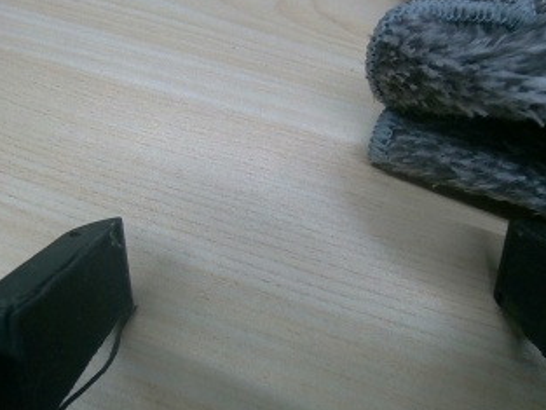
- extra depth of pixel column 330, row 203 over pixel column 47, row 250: 0.039 m
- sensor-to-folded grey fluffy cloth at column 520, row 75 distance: 0.072 m
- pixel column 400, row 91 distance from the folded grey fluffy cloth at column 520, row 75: 0.026 m
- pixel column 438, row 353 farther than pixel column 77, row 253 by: 0.022 m
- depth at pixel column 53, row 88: 0.132 m
